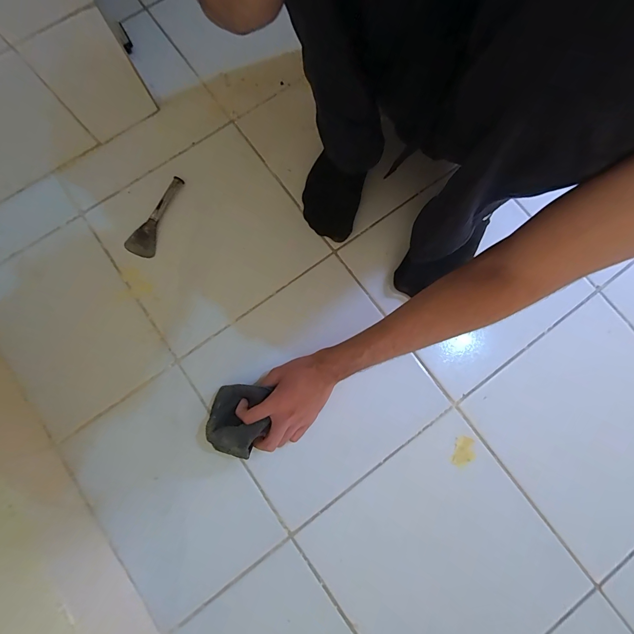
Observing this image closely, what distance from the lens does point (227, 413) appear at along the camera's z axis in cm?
47.8

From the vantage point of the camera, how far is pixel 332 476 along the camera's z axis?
495mm

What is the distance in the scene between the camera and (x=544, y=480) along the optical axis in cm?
57.3

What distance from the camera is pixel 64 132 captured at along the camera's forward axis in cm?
53.7

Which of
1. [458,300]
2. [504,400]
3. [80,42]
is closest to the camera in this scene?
[458,300]

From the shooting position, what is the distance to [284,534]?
0.47 metres

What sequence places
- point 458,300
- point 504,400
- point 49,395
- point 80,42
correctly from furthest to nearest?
point 504,400 > point 49,395 > point 80,42 > point 458,300

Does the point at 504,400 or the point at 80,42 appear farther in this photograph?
the point at 504,400

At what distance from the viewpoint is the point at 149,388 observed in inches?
20.10

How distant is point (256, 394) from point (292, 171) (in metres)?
0.37

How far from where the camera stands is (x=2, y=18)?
385mm

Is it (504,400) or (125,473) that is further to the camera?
(504,400)

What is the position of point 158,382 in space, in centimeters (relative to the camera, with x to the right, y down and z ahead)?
(-23.6, 9.8, 51.3)

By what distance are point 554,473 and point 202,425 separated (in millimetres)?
580

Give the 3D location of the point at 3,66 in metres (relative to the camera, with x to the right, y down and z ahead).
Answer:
(-0.392, -0.313, 0.431)

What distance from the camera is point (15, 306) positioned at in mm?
536

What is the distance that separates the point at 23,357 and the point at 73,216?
0.23 metres

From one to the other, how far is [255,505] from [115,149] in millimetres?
616

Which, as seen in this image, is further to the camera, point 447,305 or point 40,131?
point 40,131

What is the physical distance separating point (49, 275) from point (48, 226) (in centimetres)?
7.9

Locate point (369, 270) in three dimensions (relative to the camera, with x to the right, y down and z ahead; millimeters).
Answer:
(85, -74, 554)

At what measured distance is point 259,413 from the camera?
45.4 cm

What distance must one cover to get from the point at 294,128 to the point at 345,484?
0.58m
